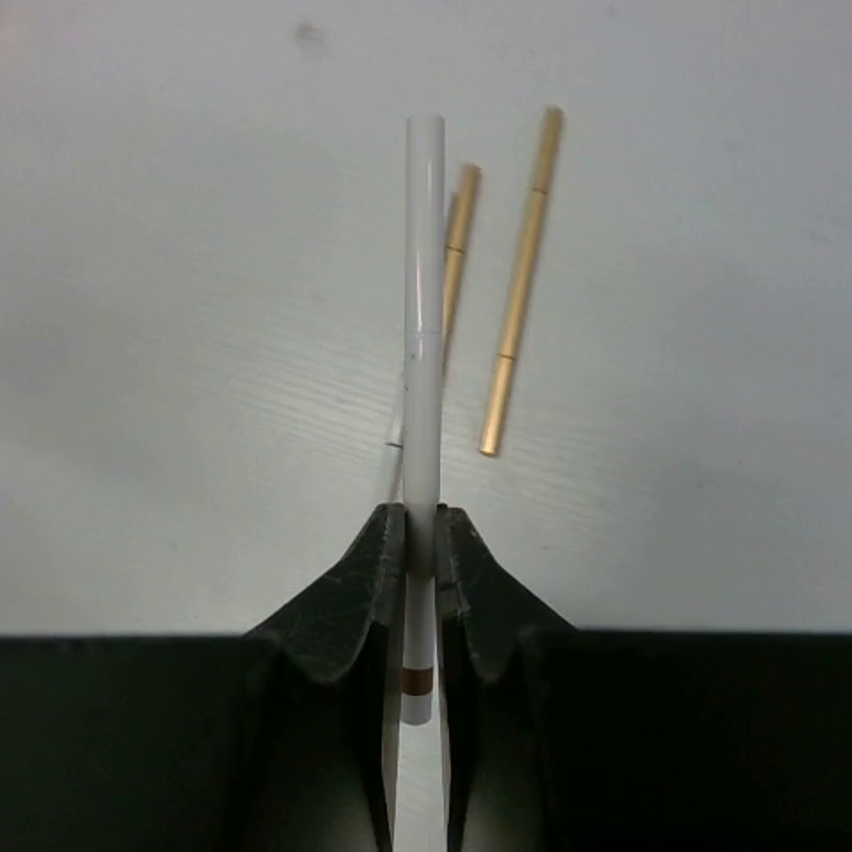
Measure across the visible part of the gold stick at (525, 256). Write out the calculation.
True size ≈ 15.2 cm
Edge pixels: (487, 455), (555, 108)
Size in the image = √((555 − 487)² + (455 − 108)²) = 354 px
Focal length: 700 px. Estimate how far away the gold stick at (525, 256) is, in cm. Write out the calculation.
Distance from the camera = focal length × true size / size in the image = 700 × 15.2 / 354 = 30.1 cm
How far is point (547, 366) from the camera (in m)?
0.280
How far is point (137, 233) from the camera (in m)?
0.325
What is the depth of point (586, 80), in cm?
30.0
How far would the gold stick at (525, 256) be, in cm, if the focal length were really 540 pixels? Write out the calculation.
Distance from the camera = focal length × true size / size in the image = 540 × 15.2 / 354 = 23.2 cm
